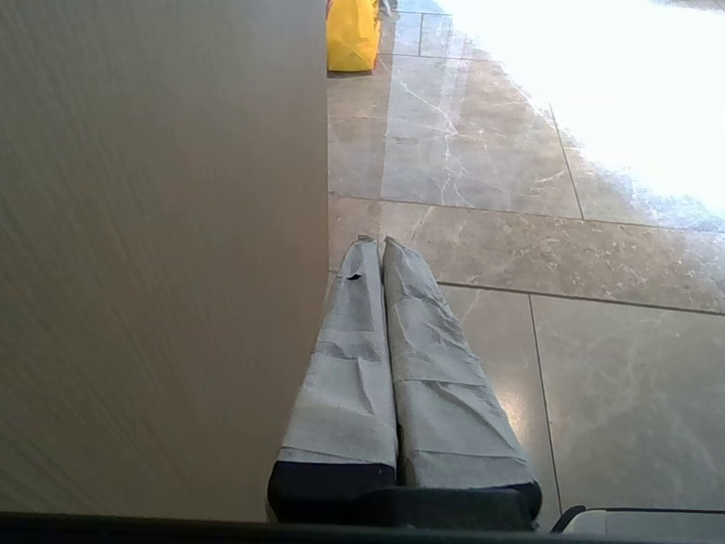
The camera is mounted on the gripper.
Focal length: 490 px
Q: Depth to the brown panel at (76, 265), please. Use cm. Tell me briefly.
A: From where the picture was taken, the brown panel at (76, 265) is about 16.9cm away.
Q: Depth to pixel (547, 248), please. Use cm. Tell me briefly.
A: From where the picture was taken, pixel (547, 248) is about 110.9cm away.
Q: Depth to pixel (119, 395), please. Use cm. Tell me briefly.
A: From where the picture was taken, pixel (119, 395) is about 20.8cm away.
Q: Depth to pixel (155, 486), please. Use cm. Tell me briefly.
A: From where the picture was taken, pixel (155, 486) is about 25.6cm away.
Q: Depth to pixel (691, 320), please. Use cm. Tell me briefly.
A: From where the picture was taken, pixel (691, 320) is about 98.9cm away.
